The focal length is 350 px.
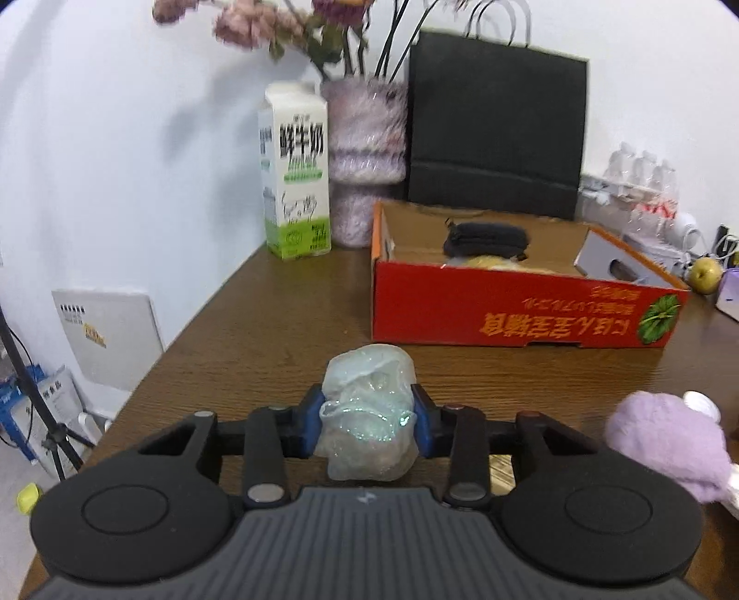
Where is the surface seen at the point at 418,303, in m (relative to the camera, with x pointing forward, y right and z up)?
(0.252, 0.037, 0.004)

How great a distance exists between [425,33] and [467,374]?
42.4 cm

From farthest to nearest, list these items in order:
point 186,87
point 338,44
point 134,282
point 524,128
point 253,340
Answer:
point 134,282, point 186,87, point 524,128, point 338,44, point 253,340

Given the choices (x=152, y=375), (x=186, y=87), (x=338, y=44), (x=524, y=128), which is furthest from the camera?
(x=186, y=87)

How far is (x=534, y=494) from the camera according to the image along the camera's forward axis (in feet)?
0.179

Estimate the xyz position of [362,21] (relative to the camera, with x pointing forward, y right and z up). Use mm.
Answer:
(292, -6, 326)

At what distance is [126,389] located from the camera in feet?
2.667

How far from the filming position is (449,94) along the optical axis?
38.1 cm

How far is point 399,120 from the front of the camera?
1.329 ft

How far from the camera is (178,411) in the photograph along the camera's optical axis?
0.196 m

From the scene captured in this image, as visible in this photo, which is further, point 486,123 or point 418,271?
point 486,123

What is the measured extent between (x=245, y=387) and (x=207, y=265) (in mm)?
493

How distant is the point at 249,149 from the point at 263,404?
1.575 feet

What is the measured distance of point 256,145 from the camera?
0.522 m

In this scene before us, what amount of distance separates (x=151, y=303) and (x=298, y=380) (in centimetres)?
64.0

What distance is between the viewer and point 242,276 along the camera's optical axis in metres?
0.387

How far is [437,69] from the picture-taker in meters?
0.367

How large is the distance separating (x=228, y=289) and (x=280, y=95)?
24.5 cm

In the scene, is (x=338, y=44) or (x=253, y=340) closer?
(x=253, y=340)

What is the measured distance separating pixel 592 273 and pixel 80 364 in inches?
51.42

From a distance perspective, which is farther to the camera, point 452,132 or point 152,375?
point 452,132

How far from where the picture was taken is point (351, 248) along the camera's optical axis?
478mm

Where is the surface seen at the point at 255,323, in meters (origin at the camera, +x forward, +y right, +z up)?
(0.296, -0.100, -0.014)
